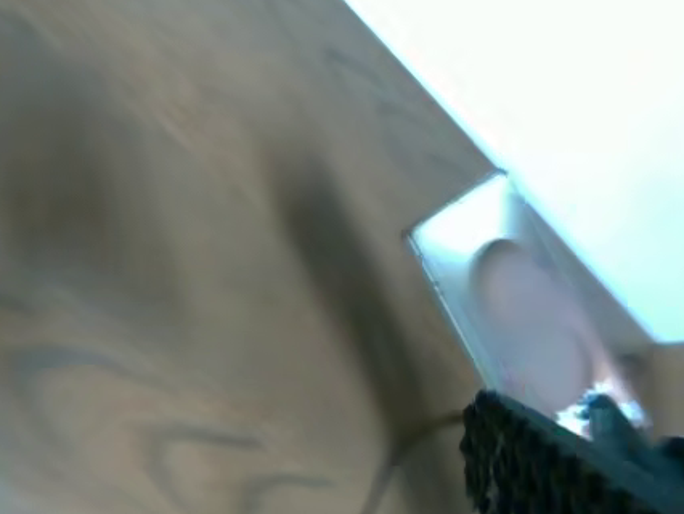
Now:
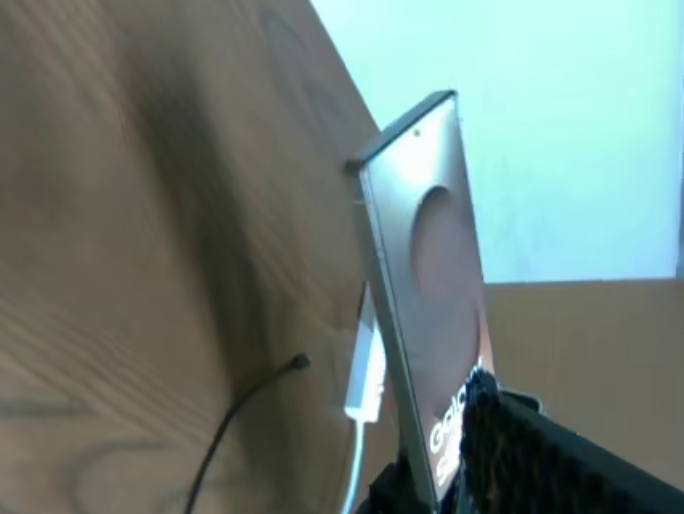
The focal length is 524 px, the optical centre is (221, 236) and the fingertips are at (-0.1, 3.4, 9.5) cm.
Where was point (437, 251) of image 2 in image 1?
[510, 287]
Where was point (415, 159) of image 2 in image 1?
[469, 222]
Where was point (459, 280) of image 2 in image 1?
[547, 311]
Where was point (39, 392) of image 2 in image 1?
[220, 424]
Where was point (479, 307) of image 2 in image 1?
[585, 337]
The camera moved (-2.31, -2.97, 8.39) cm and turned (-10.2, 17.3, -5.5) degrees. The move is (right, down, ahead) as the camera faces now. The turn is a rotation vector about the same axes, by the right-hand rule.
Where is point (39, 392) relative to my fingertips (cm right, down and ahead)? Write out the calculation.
Same point in image 1: (220, 424)
Lens distortion: small
Without the rotation = (220, 424) rotated by (10.2, -17.3, 5.5) degrees = (46, 322)
Shift in y = 322 - 392 = -70 px
Pixels from centre = 322 - 236 = 86 px
Depth = (focal length × move down - pixels from centre × move ahead) / shift = (524 × (-2.97) - 86 × 8.39) / (-70) = (-1556.28 - 721.54) / (-70) = -2277.82 / (-70) = 32.5 cm
Right of the camera = (x - centre x) × depth / focal length = (39 - 221) × 32.5 / 524 = -11.3 cm
Down from the camera = (y - centre y) × depth / focal length = (392 - 236) × 32.5 / 524 = 9.7 cm
Offset = (right, down, depth) - fingertips = (-11.3, 9.7, 32.5) - (-0.1, 3.4, 9.5) = (-11.2, 6.3, 23.0) cm
Would the fingertips close on that exact spot? no
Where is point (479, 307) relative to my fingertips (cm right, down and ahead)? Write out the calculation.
Same point in image 1: (585, 337)
Lens distortion: small
Without the rotation = (585, 337) rotated by (10.2, -17.3, 5.5) degrees = (376, 257)
Shift in x = 376 - 479 = -103 px
Pixels from centre = 376 - 221 = 155 px
Depth = (focal length × move right - pixels from centre × move ahead) / shift = (524 × (-2.31) - 155 × 8.39) / (-103) = (-1210.44 - 1300.45) / (-103) = -2510.89 / (-103) = 24.4 cm
Right of the camera = (x - centre x) × depth / focal length = (479 - 221) × 24.4 / 524 = 12.0 cm
Down from the camera = (y - centre y) × depth / focal length = (307 - 236) × 24.4 / 524 = 3.3 cm
Offset = (right, down, depth) - fingertips = (12.0, 3.3, 24.4) - (-0.1, 3.4, 9.5) = (12.1, -0.1, 14.9) cm
Would the fingertips close on that exact spot? no
